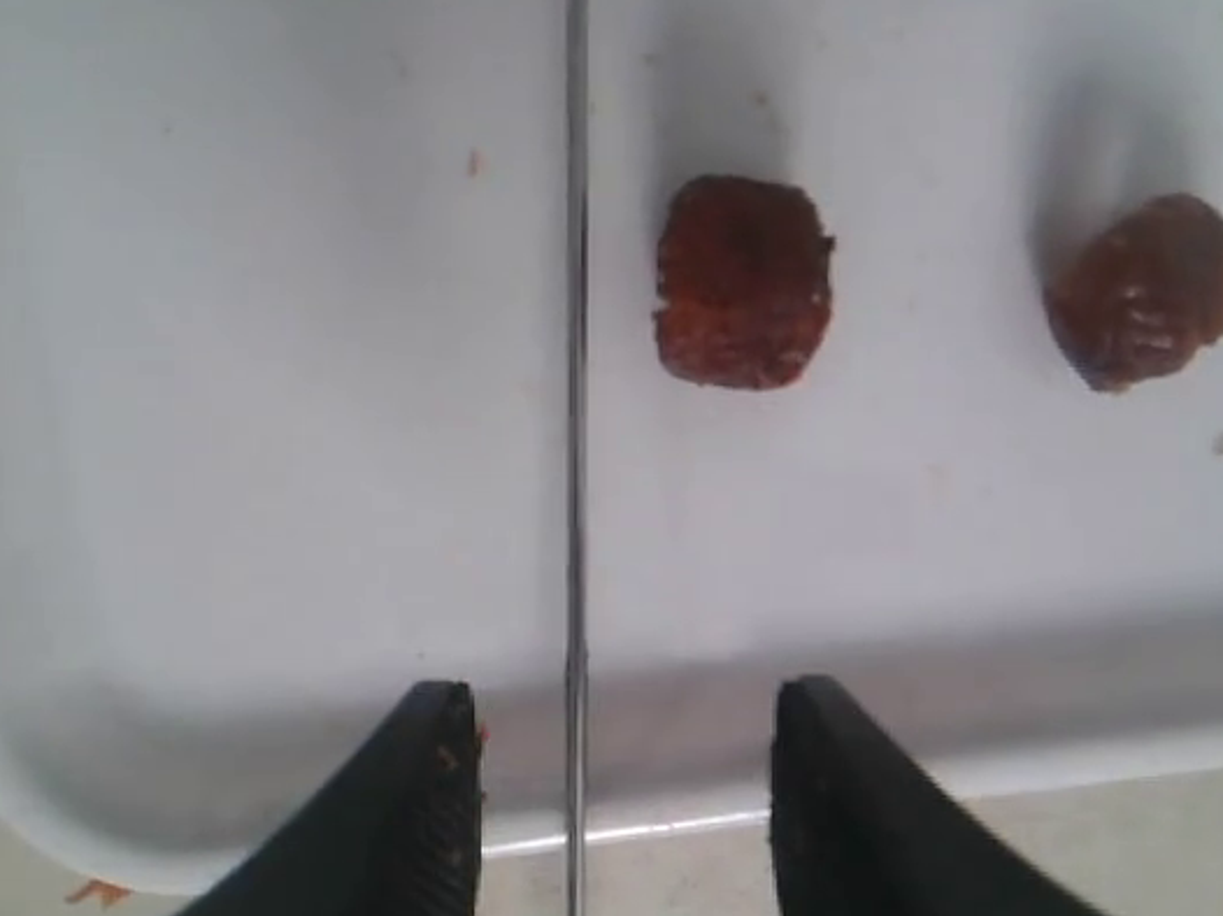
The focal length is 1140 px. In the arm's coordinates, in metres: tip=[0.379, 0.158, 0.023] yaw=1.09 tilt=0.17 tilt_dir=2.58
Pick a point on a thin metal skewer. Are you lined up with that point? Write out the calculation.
Thin metal skewer: at (577, 1)
Going straight down, the gripper lands at: (619, 639)
Gap right in the image ≈ -0.007 m
Gap up in the image ≈ 0.084 m
Image right, in the arm's axes = (cos(yaw), sin(yaw)) = (cos(1.09), sin(1.09)) = (0.462, 0.887)
Image up, in the arm's axes = (-sin(yaw), cos(yaw)) = (-0.887, 0.462)
Move = gap right · image right + gap up · image up = -0.007 · (0.462, 0.887) + 0.084 · (-0.887, 0.462) = (-0.078, 0.033) m
New position = tip + move = (0.379, 0.158) + (-0.078, 0.033) = (0.301, 0.191) m
Distance to move = √((-0.078)² + 0.033²) = 0.085 m
Lined up (within 0.02 m)? 0.085 ≥ 0.02, so no
